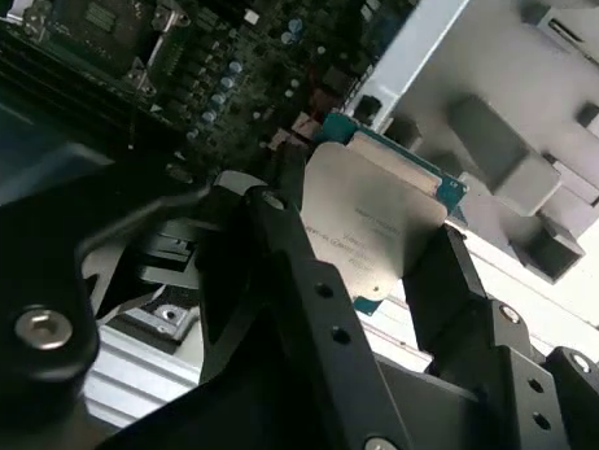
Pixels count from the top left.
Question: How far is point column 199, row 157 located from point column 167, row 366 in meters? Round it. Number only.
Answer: 0.23

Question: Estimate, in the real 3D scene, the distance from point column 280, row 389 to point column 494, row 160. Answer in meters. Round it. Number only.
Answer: 0.24

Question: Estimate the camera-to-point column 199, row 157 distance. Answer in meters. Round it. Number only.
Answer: 0.40

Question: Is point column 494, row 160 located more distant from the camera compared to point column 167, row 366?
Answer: no

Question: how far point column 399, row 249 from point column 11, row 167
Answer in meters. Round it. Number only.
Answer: 0.29

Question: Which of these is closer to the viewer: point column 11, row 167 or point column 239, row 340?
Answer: point column 239, row 340

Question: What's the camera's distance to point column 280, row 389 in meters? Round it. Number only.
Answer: 0.07

